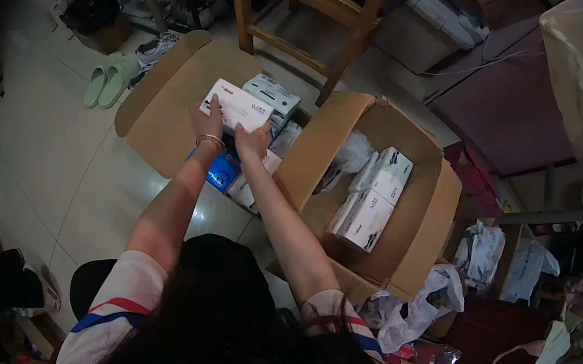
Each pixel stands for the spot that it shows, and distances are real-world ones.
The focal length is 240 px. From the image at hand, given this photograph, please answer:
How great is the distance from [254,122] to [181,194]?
0.239 metres

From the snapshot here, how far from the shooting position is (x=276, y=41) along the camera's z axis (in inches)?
22.67

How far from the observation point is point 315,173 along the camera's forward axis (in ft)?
1.464

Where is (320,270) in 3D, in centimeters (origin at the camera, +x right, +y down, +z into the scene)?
(4.0, 11.9, 30.0)

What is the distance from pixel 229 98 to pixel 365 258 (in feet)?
1.620

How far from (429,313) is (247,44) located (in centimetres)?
100.6

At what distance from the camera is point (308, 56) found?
22.96 inches

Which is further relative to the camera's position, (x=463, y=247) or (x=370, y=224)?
(x=463, y=247)

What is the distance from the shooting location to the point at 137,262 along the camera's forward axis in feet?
0.668

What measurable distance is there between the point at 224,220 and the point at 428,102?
86.3 centimetres

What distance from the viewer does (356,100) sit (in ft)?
1.648

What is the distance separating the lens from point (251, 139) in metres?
0.412

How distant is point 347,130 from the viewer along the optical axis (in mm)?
465

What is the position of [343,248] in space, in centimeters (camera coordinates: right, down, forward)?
(14.7, 18.6, 63.6)

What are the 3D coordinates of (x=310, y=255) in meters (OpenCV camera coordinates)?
(0.027, 0.098, 0.307)

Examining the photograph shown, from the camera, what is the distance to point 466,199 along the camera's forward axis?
2.124 ft

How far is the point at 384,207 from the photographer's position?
1.902 feet

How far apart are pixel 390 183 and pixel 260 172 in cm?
37.8

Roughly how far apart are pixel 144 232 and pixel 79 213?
63.0 centimetres

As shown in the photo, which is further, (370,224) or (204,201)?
(204,201)
